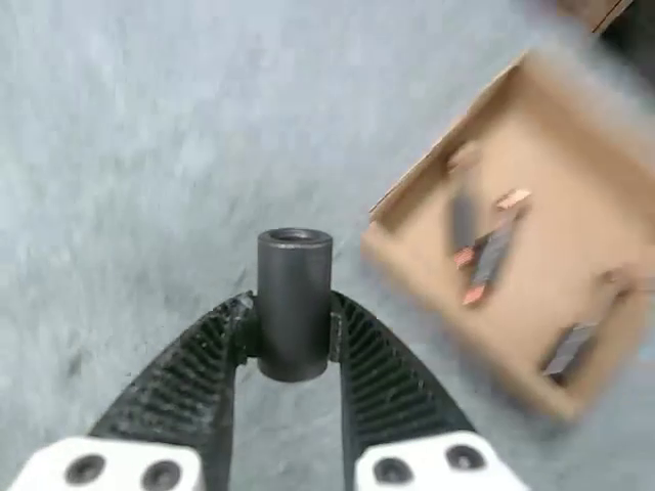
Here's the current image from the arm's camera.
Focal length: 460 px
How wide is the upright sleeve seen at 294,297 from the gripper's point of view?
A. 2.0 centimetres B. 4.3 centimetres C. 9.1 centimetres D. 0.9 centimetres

A

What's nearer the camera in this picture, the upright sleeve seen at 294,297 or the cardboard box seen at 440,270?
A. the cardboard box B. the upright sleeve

B

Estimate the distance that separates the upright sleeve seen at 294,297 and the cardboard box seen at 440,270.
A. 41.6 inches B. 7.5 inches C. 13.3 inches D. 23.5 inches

B

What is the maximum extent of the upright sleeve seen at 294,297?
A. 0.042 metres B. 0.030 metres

A

